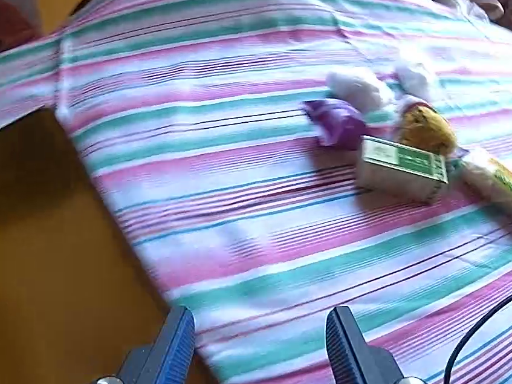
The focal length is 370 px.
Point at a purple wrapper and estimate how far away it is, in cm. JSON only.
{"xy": [337, 121], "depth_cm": 29.3}
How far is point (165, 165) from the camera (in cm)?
28.4
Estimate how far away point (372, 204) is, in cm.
28.2
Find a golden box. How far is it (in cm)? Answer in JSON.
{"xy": [38, 248], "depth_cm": 23.1}
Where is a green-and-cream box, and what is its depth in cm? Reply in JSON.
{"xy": [401, 166], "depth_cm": 26.9}
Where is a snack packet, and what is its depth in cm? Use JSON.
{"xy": [503, 184], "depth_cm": 27.6}
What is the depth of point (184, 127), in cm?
31.2
